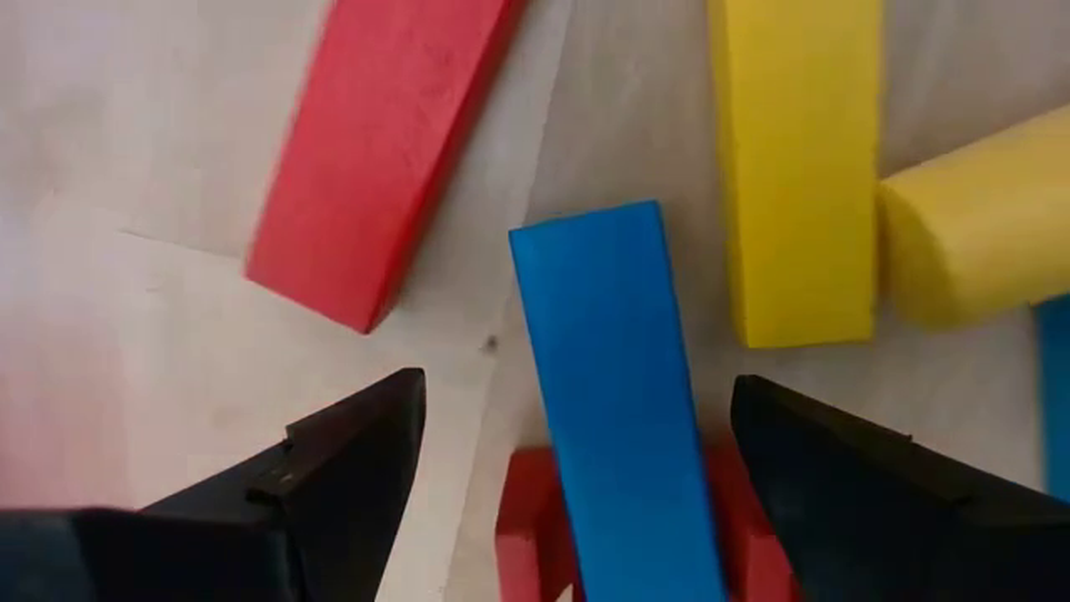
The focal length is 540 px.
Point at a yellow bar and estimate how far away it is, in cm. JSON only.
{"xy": [796, 159], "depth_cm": 9.4}
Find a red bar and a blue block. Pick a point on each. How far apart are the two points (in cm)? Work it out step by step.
Red bar: pixel (385, 151), depth ~ 10.1 cm
Blue block: pixel (614, 393), depth ~ 10.5 cm
Difference across the image ~ 6.3 cm
Depth difference = 10.5 - 10.1 = 0.4 cm
Distance = sqrt(difference across the image**2 + depth difference**2) = sqrt(6.3**2 + 0.4**2) = 6.3 cm
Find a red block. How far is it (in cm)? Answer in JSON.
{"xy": [532, 532], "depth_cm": 10.8}
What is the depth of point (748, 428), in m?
0.10
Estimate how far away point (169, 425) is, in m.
0.14
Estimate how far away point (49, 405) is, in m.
0.15
